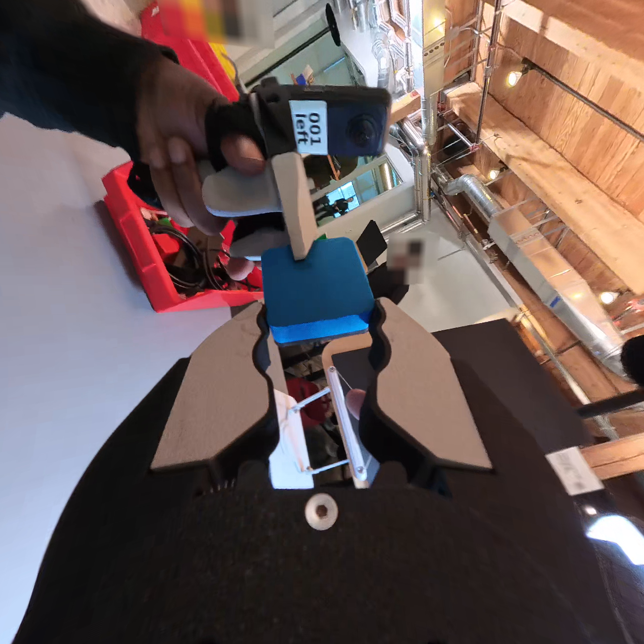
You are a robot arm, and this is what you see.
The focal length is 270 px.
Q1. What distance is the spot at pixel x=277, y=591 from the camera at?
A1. 41 millimeters

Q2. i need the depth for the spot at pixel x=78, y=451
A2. 251 millimeters

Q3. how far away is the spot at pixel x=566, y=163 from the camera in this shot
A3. 2912 millimeters

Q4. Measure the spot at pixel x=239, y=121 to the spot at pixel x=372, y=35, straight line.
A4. 6725 millimeters

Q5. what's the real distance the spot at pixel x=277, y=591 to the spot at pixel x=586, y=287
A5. 3675 millimeters

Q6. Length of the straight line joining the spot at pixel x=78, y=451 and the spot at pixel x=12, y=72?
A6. 291 millimeters

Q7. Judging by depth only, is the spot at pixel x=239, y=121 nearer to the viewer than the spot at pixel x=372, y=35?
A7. Yes

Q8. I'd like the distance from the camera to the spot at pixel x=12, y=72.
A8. 170 millimeters

